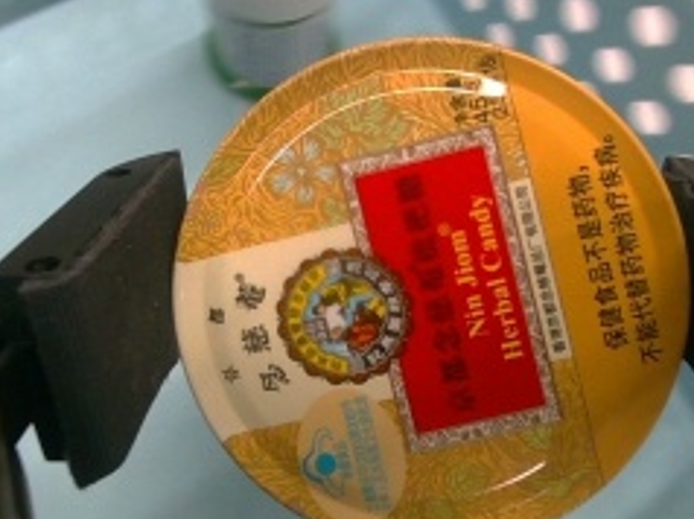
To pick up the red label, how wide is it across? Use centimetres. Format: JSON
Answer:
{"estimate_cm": 1.3}
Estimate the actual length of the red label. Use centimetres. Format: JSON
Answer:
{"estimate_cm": 3.3}
